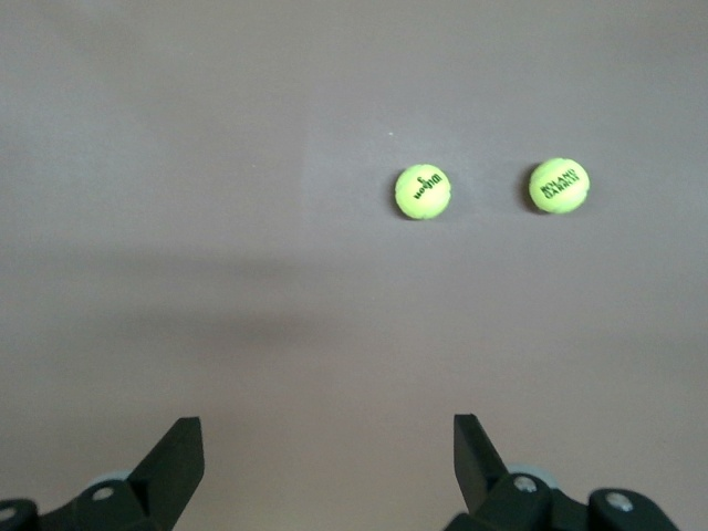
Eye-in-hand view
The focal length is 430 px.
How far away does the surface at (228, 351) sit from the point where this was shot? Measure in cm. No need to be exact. 59 centimetres
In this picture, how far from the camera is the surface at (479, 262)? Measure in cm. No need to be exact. 58 centimetres
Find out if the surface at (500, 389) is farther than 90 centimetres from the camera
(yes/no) no
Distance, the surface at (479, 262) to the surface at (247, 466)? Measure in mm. 436 millimetres
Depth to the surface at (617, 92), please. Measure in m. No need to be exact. 0.56 metres
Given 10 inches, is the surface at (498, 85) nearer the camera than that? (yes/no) no
